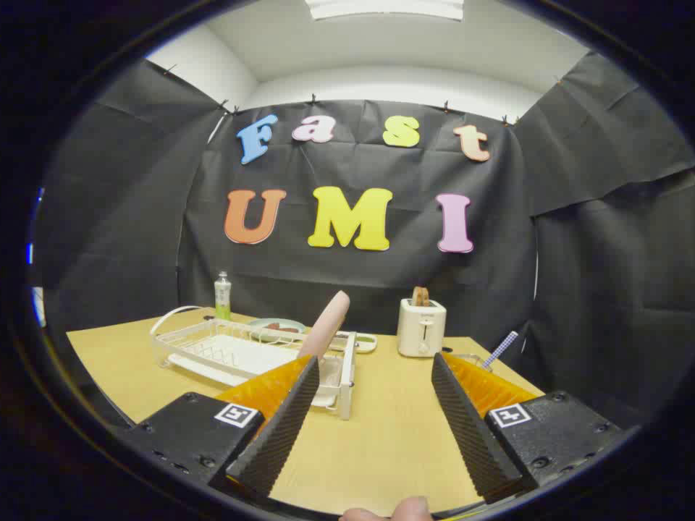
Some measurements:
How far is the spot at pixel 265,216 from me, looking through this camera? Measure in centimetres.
102 cm
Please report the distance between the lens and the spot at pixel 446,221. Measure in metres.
0.96 m
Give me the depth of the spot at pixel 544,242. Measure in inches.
31 in
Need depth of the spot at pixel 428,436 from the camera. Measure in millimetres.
225 mm
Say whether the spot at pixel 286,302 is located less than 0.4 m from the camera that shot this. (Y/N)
N
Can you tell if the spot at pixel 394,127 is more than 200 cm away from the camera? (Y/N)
N
